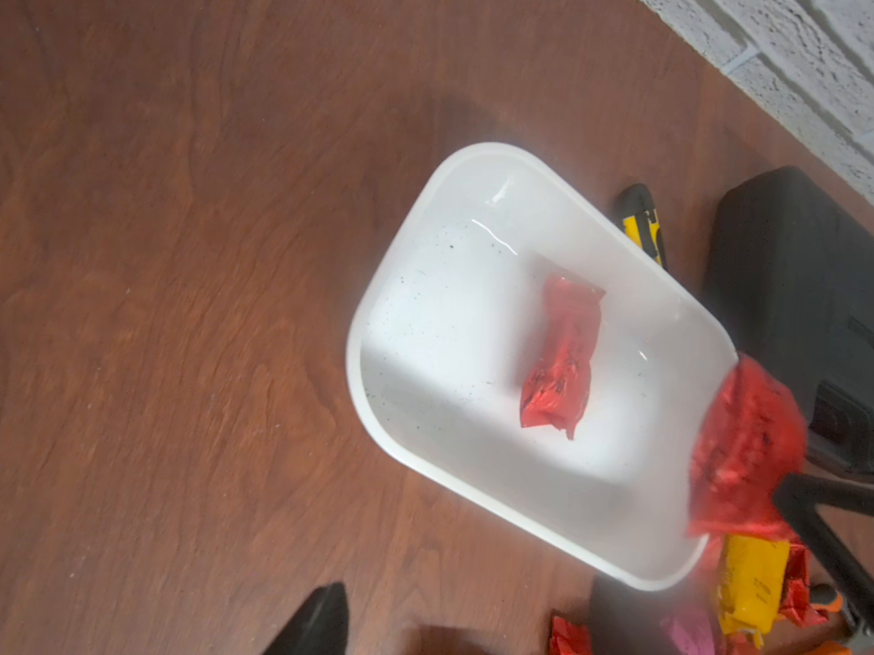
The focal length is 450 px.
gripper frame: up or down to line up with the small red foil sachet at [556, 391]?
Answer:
Down.
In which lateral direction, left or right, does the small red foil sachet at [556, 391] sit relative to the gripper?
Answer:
Right.
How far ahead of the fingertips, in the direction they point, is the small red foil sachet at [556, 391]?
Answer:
~17.6 cm.
